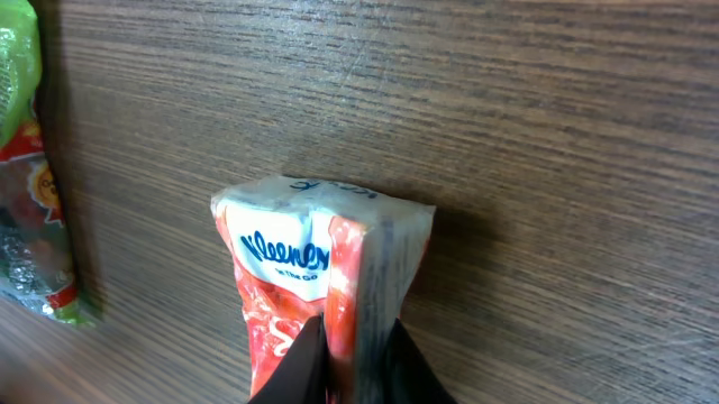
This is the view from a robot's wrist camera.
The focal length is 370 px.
sensor-to-point <710, 201> distance: 6.6 centimetres.
viewer distance to point <686, 220>: 6.9 centimetres.
3D dist point <671, 329> to point <515, 267>: 3.2 centimetres.
